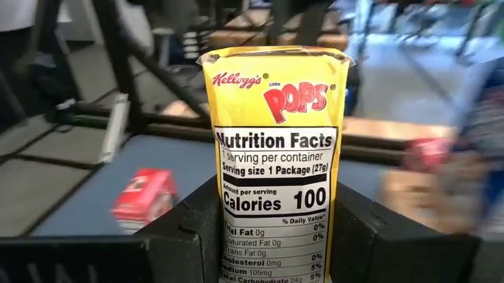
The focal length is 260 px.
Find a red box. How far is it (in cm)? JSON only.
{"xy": [147, 199], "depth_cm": 29.1}
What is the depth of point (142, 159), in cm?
54.6
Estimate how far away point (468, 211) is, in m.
0.160
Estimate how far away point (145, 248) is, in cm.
3.3
